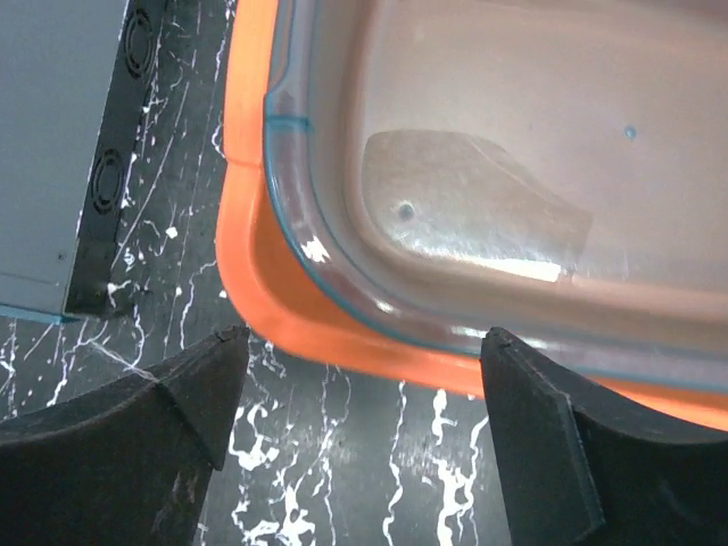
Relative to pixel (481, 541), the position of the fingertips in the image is higher.
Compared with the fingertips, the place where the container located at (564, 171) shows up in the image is higher.
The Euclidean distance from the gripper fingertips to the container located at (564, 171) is 20.8 cm.
